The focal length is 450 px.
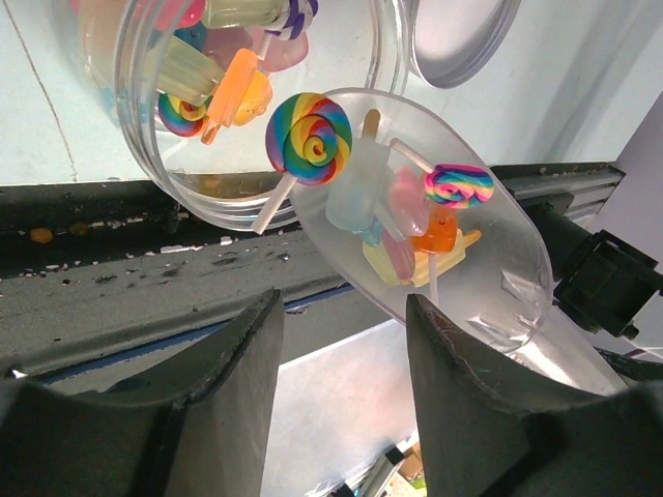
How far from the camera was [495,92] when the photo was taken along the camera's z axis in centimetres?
30.0

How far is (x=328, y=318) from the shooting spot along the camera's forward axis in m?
0.326

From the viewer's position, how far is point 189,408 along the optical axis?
63 millimetres

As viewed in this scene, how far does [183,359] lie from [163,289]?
5.11 inches

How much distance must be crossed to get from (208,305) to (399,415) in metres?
0.482

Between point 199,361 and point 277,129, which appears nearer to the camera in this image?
point 199,361

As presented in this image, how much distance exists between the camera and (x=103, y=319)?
20.0 cm

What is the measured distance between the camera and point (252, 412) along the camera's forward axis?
0.330 feet

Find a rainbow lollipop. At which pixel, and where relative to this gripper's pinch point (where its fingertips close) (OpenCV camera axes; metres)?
(309, 137), offset (-0.010, -0.050, -0.022)

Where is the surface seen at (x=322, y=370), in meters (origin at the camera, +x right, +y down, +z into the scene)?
(-0.007, 0.102, 0.374)

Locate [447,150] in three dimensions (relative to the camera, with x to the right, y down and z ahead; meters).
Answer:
(0.041, -0.035, 0.157)

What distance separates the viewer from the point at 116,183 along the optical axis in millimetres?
185

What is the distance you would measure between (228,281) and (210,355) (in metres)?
0.148

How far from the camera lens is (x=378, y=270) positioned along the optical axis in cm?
15.9

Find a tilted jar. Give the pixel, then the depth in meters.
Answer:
(128,93), 0.101 meters

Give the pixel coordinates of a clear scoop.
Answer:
(488, 280)

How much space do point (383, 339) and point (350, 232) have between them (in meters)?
0.285

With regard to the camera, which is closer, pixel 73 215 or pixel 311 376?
pixel 73 215

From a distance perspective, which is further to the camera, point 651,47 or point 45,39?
point 651,47

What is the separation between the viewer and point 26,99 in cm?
13.5
